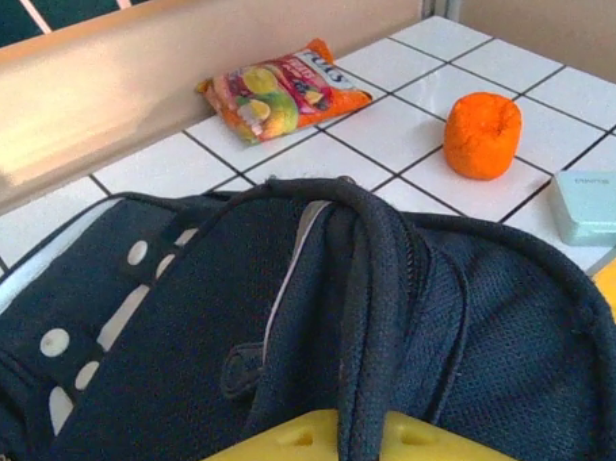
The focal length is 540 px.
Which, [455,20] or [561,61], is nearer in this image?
[561,61]

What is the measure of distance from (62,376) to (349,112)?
0.38 m

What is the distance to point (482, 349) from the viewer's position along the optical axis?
0.349 feet

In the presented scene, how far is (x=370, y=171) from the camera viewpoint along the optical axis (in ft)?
1.59

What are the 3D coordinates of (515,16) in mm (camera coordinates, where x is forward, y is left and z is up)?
(691, -271, 280)

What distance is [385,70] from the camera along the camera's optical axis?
61.7cm

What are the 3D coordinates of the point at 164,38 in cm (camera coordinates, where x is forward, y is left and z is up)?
(52.8, 13.8, 18.5)

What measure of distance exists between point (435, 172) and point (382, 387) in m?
0.43

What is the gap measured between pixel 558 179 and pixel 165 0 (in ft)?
1.27

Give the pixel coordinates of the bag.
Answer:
(108, 367)

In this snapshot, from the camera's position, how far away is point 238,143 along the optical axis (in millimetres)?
526

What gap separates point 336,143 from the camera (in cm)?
51.9

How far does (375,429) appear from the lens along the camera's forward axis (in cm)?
7.3

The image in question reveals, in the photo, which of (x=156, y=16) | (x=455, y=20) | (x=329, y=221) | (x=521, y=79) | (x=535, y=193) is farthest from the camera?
(x=455, y=20)

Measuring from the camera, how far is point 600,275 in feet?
1.19

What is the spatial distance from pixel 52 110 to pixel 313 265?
457 mm

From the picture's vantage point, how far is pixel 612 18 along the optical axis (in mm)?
599

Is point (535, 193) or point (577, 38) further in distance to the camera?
point (577, 38)
